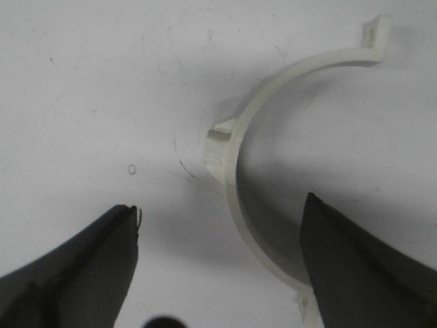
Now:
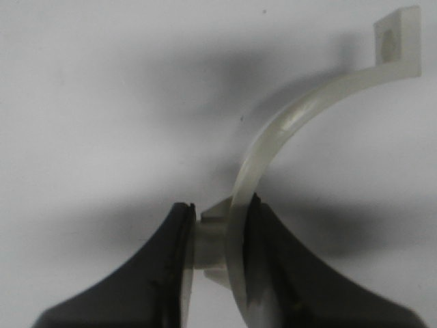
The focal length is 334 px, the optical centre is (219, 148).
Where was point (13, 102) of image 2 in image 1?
out of view
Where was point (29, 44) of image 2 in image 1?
out of view
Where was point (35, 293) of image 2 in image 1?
out of view
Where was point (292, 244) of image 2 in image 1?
on the gripper
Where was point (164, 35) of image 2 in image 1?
out of view
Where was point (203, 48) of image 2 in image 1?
out of view
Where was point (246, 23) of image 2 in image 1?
out of view
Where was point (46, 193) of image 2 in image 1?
out of view
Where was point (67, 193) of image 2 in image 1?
out of view
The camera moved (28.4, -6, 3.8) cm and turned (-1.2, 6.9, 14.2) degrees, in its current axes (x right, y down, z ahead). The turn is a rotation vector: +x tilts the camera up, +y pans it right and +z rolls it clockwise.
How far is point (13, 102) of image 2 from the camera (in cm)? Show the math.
Same point in image 1: out of view, so can't triangulate
Depth: about 14.4 cm
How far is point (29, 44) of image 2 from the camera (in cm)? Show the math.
Same point in image 1: out of view, so can't triangulate
Depth: about 14.1 cm
